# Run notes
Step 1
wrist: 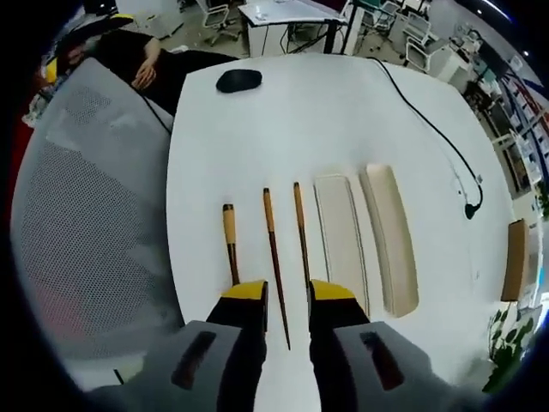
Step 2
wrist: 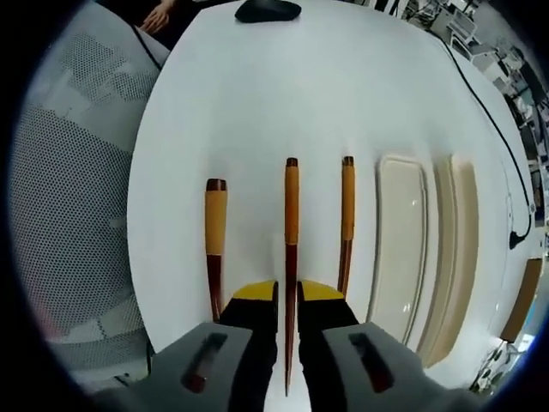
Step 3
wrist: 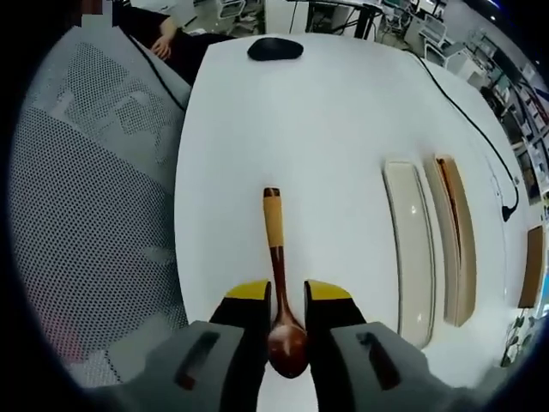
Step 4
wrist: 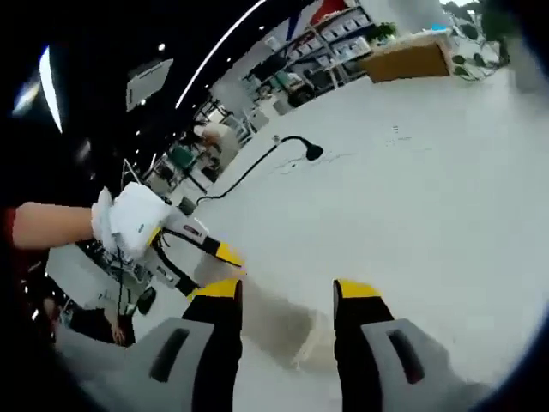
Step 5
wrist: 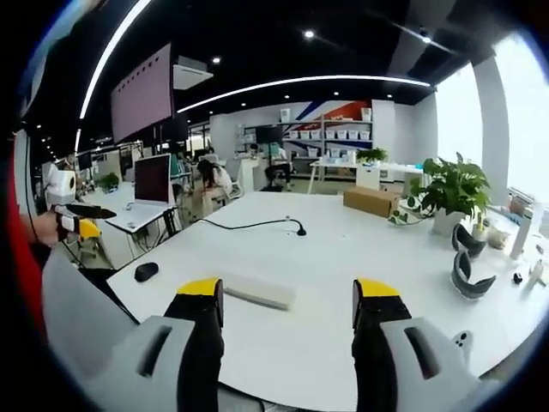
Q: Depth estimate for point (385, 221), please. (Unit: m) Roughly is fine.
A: Approximately 0.77 m.
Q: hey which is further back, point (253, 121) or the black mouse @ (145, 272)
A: I think point (253, 121).
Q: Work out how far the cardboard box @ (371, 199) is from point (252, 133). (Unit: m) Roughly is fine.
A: Looks like 6.26 m.
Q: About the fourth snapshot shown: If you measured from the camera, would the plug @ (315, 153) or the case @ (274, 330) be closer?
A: It looks like the case is nearer.
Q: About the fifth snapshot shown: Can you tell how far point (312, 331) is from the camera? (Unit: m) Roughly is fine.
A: About 0.30 m.
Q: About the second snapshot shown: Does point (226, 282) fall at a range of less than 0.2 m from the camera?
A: Yes.
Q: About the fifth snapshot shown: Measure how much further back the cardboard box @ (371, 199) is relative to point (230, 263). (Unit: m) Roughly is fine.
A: I'd say 0.33 m.
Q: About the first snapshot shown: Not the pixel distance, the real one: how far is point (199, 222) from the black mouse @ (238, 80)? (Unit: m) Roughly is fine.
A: Roughly 0.29 m.
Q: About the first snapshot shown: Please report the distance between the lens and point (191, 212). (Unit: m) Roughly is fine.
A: Roughly 0.25 m from the viewpoint.
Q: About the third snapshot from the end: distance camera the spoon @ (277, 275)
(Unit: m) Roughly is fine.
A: Looks like 0.15 m.
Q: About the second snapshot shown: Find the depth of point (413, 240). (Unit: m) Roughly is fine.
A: Depth: 0.12 m.
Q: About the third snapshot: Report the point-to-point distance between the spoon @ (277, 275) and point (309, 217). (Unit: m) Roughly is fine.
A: About 0.06 m apart.
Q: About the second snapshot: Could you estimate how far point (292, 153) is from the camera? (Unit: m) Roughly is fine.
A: Somewhere near 0.14 m.
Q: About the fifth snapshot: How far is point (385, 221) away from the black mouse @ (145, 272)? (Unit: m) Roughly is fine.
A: Estimated: 1.00 m.
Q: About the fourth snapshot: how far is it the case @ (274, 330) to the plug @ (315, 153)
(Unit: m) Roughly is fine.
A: My estimate is 0.31 m.
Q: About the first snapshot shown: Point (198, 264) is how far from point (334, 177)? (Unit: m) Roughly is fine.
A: ~0.24 m
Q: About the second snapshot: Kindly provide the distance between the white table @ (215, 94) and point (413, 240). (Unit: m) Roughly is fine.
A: Approximately 0.23 m.
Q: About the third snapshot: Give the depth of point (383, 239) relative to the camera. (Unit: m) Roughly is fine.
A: The camera is 0.16 m from point (383, 239).
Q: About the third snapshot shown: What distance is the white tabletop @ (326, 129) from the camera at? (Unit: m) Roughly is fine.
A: It's roughly 0.20 m from the lens.
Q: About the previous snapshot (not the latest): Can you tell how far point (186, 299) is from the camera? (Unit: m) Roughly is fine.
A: 0.27 m or so.
